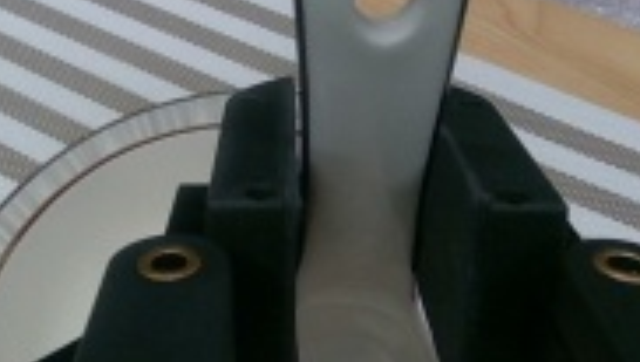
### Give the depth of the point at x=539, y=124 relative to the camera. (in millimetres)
It's roughly 300 mm from the lens.

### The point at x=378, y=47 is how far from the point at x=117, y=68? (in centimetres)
I'd say 24.8 cm.

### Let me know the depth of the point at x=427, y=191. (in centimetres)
Looks like 9.3 cm.

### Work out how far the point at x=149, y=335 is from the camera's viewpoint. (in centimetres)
It's 6.3 cm away.

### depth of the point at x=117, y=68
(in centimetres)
About 31.2 cm.

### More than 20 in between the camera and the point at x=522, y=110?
No.

